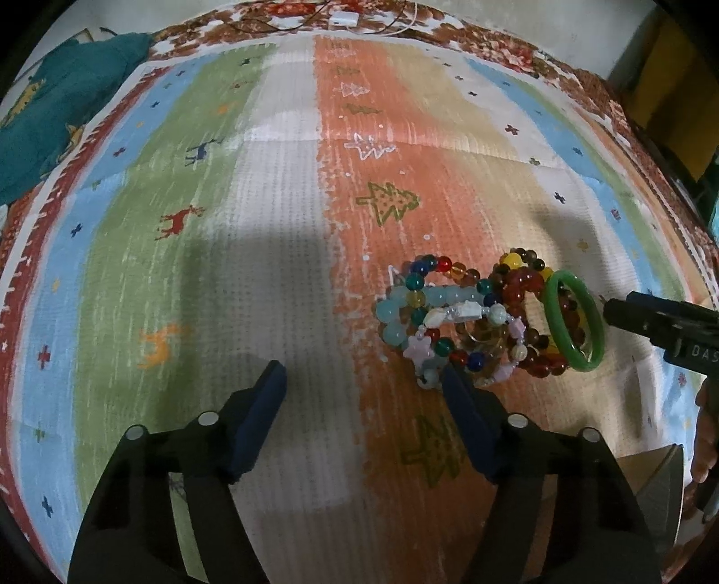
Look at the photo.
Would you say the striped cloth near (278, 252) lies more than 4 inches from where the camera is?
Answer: yes
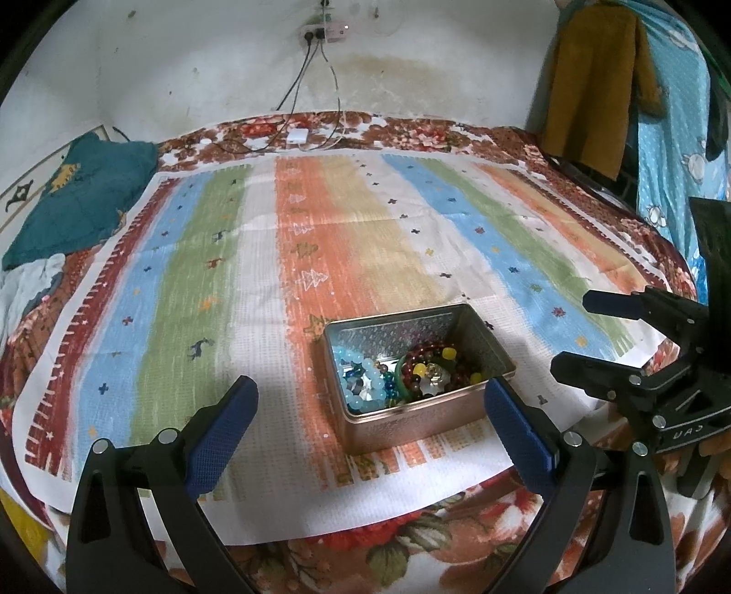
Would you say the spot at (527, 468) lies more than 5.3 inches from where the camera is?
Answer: no
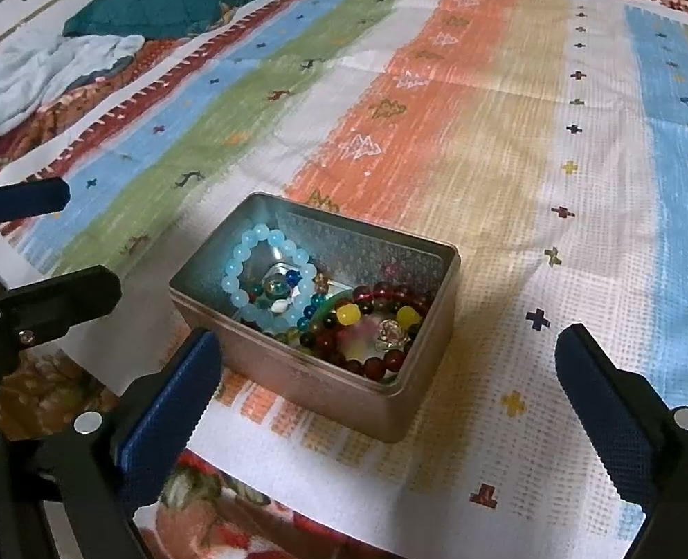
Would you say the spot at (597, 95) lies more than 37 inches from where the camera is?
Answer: no
